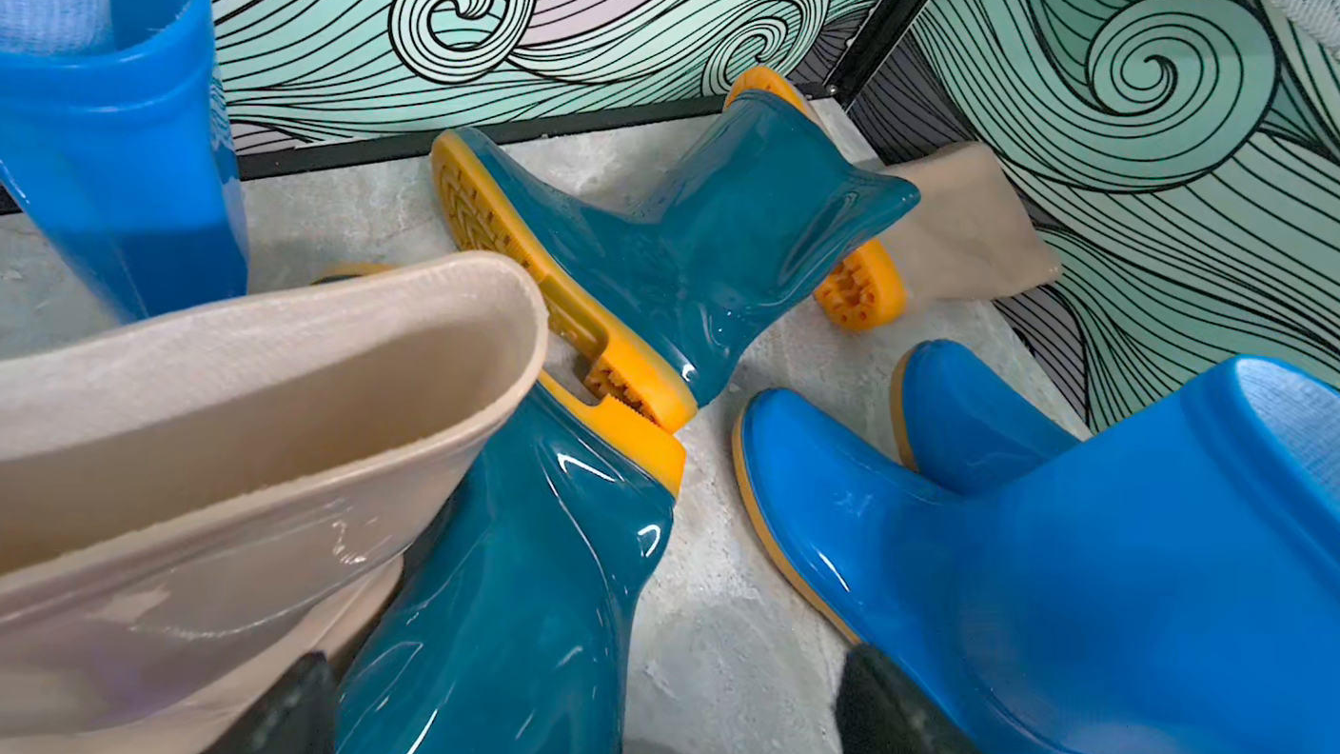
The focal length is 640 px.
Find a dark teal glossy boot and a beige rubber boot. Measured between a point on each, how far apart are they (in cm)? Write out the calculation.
Dark teal glossy boot: pixel (483, 689), depth ≈ 27.6 cm
Beige rubber boot: pixel (966, 249), depth ≈ 59.4 cm
Difference across the image ≈ 44.4 cm
Depth difference = 59.4 − 27.6 = 31.8 cm
Total distance = √(difference across the image² + depth difference²) = √(44.4² + 31.8²) = 54.6 cm
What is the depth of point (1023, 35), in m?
0.605
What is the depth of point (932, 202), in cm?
60.0
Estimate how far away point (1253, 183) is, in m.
0.498
